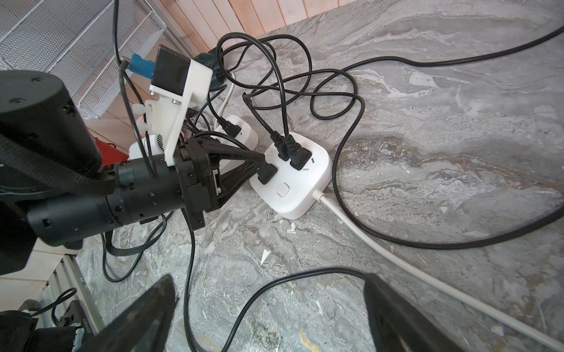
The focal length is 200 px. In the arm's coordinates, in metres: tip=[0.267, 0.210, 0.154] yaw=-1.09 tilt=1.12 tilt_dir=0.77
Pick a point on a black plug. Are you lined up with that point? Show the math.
Black plug: at (298, 153)
Going straight down, the gripper lands at: (342, 299)
Offset right in the image: about -0.015 m
Offset up in the image: about 0.144 m
Image right, in the arm's axes = (cos(yaw), sin(yaw)) = (cos(-1.09), sin(-1.09)) = (0.462, -0.887)
Image up, in the arm's axes = (-sin(yaw), cos(yaw)) = (0.887, 0.462)
Move = offset right * image right + offset up * image up = -0.015 * (0.462, -0.887) + 0.144 * (0.887, 0.462) = (0.121, 0.080) m
Target = tip + move = (0.267, 0.210) + (0.121, 0.080) = (0.388, 0.290) m
Length of the move = sqrt(0.121^2 + 0.080^2) = 0.145 m
Lined up (within 0.02 m)? 0.145 >= 0.02, so no
